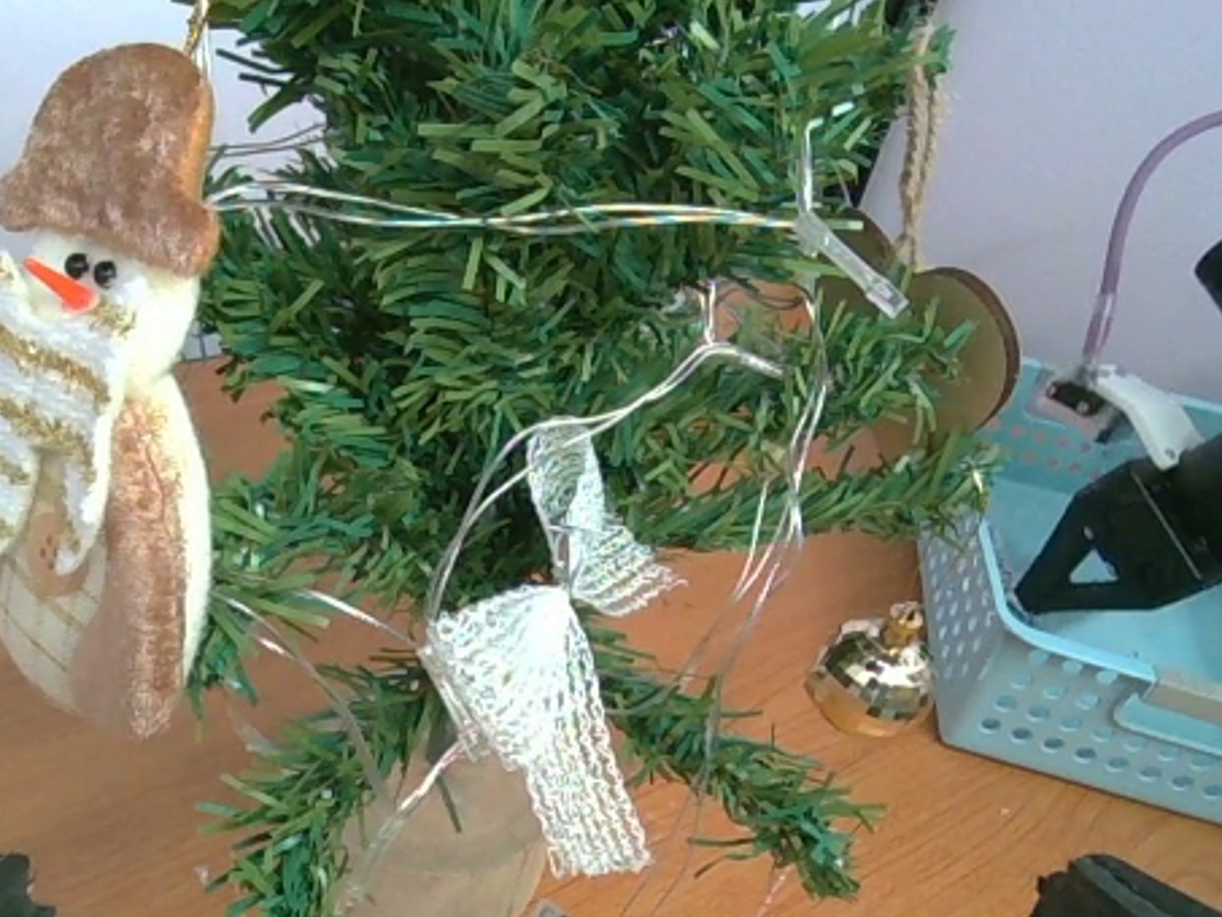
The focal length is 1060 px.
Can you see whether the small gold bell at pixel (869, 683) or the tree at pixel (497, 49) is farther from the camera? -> The small gold bell
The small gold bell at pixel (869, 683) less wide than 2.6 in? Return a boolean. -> True
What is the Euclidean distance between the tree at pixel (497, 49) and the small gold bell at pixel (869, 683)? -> Approx. 22.3 cm
